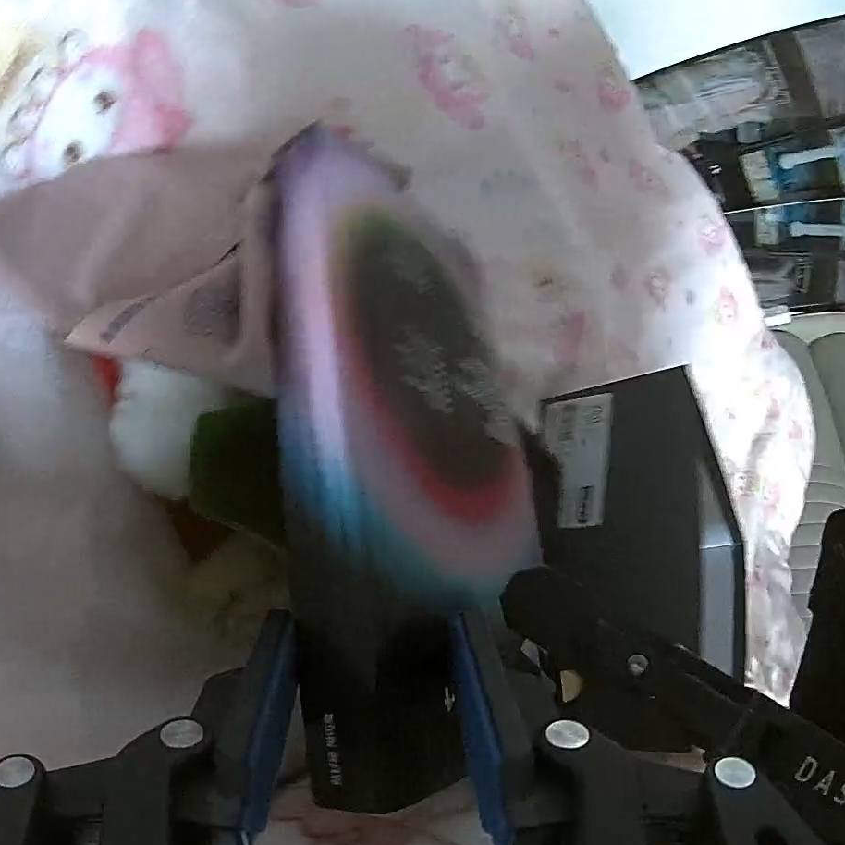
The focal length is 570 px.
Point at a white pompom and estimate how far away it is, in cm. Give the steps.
Pixel: (153, 435)
Opposite edges: (132, 479), (181, 373)
Span in pixels = √((181 - 132)² + (479 - 373)²) = 117 px
True span ≈ 3.2 cm
Distance from the camera = focal length × true span / span in pixels = 570 × 3.2 / 117 = 15.6 cm
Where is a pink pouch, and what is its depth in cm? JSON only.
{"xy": [135, 251], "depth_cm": 14.7}
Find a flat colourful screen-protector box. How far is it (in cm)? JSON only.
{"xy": [403, 426], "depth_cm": 13.1}
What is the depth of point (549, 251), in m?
0.40
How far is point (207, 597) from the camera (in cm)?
16.2
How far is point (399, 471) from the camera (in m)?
0.13
